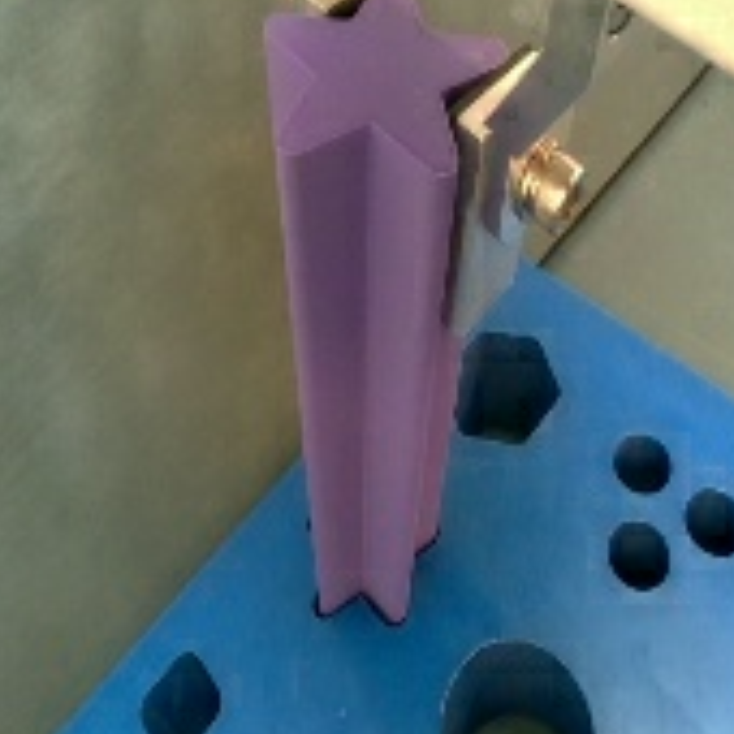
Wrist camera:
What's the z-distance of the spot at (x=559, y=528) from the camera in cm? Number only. 22.3
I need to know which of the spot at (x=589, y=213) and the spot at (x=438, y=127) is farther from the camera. spot at (x=589, y=213)
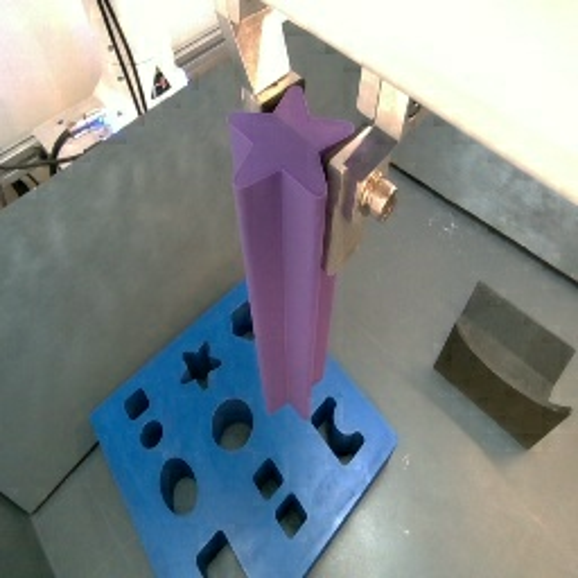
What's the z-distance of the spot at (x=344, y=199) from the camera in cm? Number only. 11.7
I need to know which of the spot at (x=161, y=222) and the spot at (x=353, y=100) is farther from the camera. spot at (x=353, y=100)
